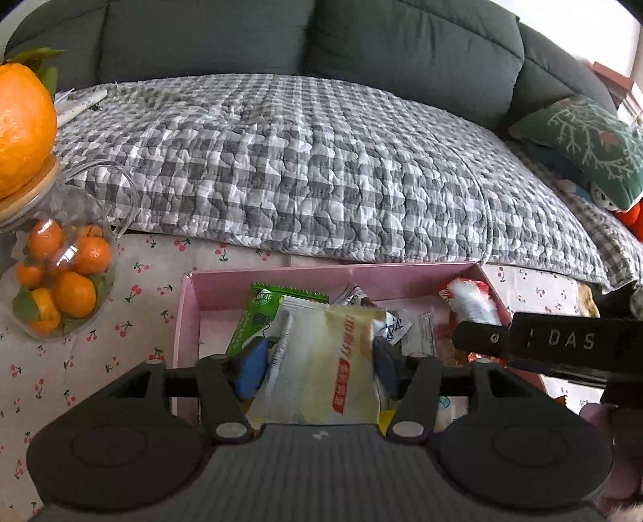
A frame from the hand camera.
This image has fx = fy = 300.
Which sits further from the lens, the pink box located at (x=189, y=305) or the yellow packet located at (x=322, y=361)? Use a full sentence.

Looking at the yellow packet located at (x=322, y=361) and the pink box located at (x=189, y=305), the one further back is the pink box.

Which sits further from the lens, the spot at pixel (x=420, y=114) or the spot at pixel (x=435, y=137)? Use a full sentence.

Looking at the spot at pixel (x=435, y=137) and the spot at pixel (x=420, y=114), the one further back is the spot at pixel (x=420, y=114).

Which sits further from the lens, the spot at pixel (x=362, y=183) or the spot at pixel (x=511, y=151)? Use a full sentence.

Looking at the spot at pixel (x=511, y=151) and the spot at pixel (x=362, y=183), the one further back is the spot at pixel (x=511, y=151).

